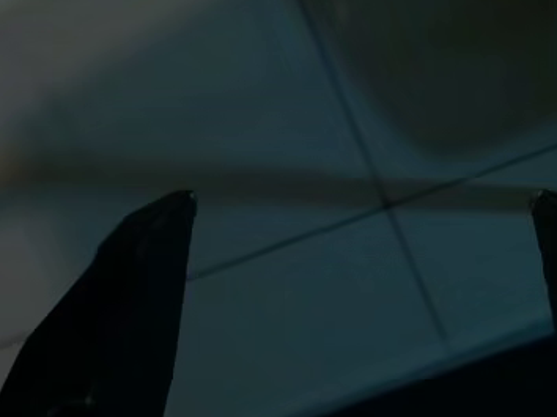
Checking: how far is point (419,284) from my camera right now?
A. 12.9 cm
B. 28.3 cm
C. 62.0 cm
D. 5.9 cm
C.
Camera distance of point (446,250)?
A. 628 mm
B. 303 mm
A.
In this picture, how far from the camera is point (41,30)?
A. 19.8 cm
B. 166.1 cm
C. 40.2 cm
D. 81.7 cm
D.
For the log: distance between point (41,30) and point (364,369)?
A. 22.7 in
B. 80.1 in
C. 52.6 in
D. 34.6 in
A.
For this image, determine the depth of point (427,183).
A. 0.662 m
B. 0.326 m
A.
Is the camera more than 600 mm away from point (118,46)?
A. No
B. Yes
B.
